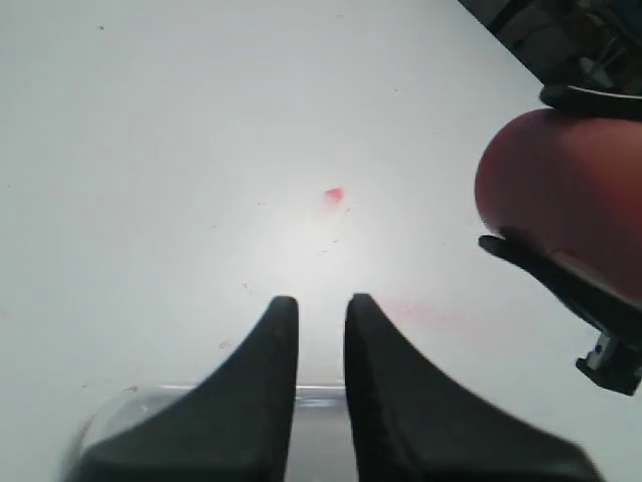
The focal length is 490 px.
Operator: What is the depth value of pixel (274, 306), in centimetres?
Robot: 10.5
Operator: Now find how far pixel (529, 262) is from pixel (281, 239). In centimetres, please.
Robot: 18.7
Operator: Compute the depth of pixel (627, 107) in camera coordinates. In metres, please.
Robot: 0.178
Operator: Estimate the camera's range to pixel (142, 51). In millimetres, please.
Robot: 388
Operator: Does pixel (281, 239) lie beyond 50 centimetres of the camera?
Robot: no
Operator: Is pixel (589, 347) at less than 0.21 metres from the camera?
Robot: no
